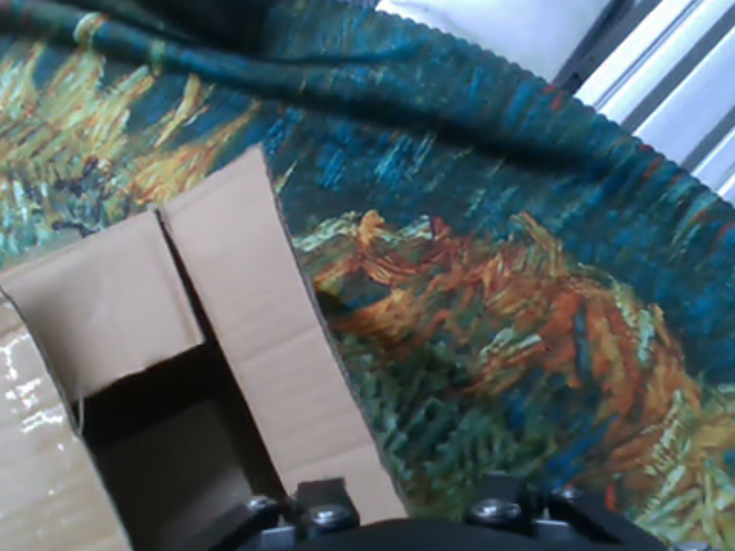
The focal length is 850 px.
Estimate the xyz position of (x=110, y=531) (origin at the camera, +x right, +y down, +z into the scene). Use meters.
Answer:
(-0.094, 0.094, 0.328)

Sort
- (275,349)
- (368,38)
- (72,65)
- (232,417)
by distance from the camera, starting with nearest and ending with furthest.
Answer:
(275,349)
(232,417)
(368,38)
(72,65)

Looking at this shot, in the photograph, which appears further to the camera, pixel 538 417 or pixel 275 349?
pixel 538 417

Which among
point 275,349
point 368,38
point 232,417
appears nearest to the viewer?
point 275,349

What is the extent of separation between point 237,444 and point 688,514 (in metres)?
0.25

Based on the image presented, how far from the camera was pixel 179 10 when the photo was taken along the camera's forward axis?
1.507 ft

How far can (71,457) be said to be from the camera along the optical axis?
33.0cm

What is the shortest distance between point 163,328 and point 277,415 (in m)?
0.06

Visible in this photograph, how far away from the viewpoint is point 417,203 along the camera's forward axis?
477mm

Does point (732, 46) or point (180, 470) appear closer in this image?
point (180, 470)

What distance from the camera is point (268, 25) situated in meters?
0.47

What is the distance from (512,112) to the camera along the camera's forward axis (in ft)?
1.46

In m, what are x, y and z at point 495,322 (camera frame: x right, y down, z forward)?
(0.071, 0.026, 0.472)

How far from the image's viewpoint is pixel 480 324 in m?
0.47

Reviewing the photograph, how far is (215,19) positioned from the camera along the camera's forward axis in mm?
460

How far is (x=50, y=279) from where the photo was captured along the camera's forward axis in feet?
1.13

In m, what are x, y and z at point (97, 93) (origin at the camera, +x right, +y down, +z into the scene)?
(-0.150, -0.102, 0.489)

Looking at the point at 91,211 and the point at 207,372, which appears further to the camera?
the point at 91,211

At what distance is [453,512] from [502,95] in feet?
0.74

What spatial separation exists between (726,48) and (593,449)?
23.8 centimetres

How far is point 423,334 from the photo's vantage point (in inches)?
18.68

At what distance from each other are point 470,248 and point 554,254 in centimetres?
4.7

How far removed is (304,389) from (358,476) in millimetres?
37
